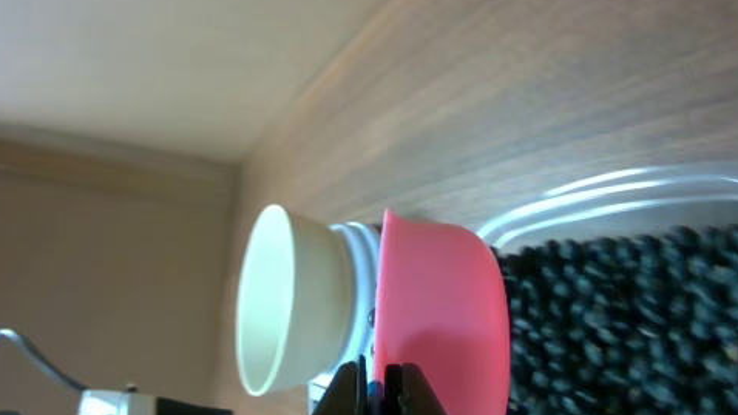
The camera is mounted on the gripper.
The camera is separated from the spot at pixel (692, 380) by 172 mm.
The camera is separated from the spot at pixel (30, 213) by 1031 mm.
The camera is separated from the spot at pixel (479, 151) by 362 mm.
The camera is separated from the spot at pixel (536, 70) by 320 mm.
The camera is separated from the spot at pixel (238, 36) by 648 mm.
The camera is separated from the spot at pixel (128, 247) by 1093 mm.
